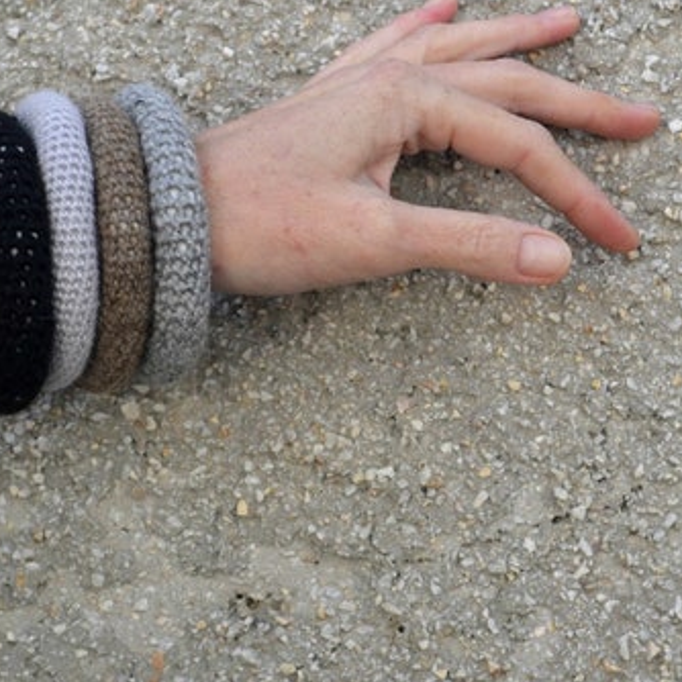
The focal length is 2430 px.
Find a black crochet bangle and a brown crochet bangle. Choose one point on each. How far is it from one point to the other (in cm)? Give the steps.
Black crochet bangle: at (13, 262), depth ≈ 73.6 cm
Brown crochet bangle: at (119, 248), depth ≈ 74.4 cm
Gap in the image plane ≈ 3.2 cm
Depth gap = 74.4 − 73.6 = 0.8 cm
Total distance = √(gap in the image plane² + depth gap²) = √(3.2² + 0.8²) = 3.3 cm
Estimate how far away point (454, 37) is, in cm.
81.5
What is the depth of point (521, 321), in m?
0.807
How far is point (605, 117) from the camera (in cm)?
80.6
